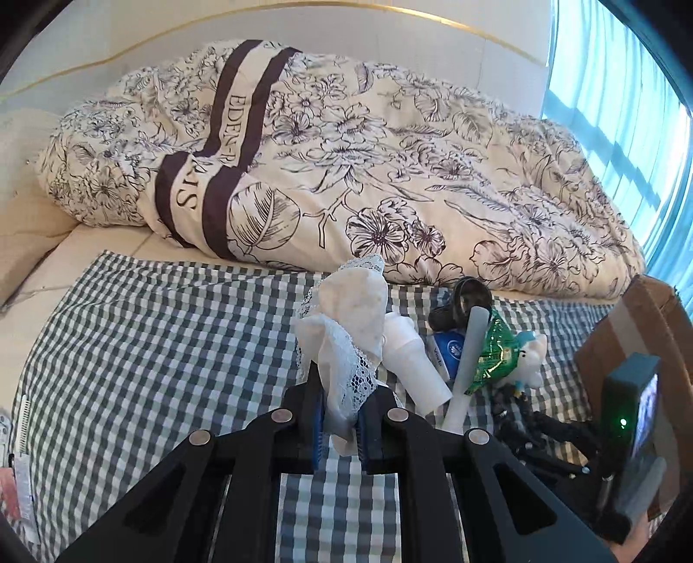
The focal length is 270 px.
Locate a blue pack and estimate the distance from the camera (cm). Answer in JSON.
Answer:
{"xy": [450, 351], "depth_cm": 24.3}

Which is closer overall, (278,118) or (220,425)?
(220,425)

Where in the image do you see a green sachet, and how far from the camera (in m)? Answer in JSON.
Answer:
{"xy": [494, 351], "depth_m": 0.206}

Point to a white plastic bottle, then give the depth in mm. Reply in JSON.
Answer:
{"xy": [412, 359], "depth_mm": 222}

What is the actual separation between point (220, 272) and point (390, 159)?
12.61 inches

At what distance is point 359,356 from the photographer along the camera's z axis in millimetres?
103

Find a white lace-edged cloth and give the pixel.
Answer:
(346, 328)

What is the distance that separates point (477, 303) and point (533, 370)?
3.79 inches

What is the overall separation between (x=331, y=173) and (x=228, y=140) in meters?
0.25

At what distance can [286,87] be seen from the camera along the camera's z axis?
41.8 centimetres

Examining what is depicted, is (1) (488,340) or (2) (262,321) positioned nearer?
(1) (488,340)

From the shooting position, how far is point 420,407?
205 mm

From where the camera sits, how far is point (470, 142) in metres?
0.42

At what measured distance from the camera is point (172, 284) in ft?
0.96

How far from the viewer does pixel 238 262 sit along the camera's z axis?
32.4cm

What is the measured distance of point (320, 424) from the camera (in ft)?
0.26

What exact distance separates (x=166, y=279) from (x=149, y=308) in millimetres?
48

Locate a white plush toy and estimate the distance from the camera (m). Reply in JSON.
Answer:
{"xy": [528, 354], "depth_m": 0.215}

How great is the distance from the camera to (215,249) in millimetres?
320

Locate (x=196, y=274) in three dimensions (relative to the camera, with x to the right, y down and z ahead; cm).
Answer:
(-17.7, -2.9, 30.6)

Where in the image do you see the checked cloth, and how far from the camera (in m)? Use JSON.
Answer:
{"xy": [151, 346], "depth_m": 0.236}

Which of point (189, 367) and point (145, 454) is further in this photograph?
point (189, 367)

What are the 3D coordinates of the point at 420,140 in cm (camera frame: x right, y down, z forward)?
(15.7, -29.2, 41.7)
